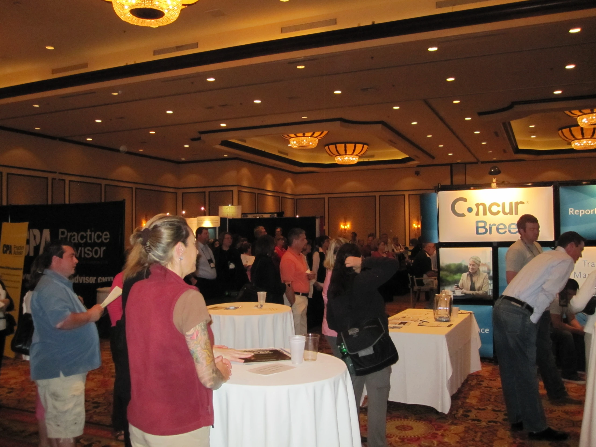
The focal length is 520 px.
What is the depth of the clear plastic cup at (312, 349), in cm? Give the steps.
Edges: (312, 333), (310, 361)
Physical size ≈ 14.1 cm
Apparent size = √((312 - 310)² + (361 - 333)²) = 28 px
Depth = focal length · physical size / apparent size = 520 · 14.1 / 28 = 261.9 cm
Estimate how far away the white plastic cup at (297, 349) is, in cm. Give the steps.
Edges: (297, 335), (297, 364)
Physical size ≈ 14.1 cm
Apparent size = 364 - 335 = 29 px
Depth = focal length · physical size / apparent size = 520 · 14.1 / 29 = 252.8 cm
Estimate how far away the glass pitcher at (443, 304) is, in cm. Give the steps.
Edges: (444, 289), (442, 321)
Physical size ≈ 28.5 cm
Apparent size = √((444 - 442)² + (321 - 289)²) = 32 px
Depth = focal length · physical size / apparent size = 520 · 28.5 / 32 = 463.1 cm
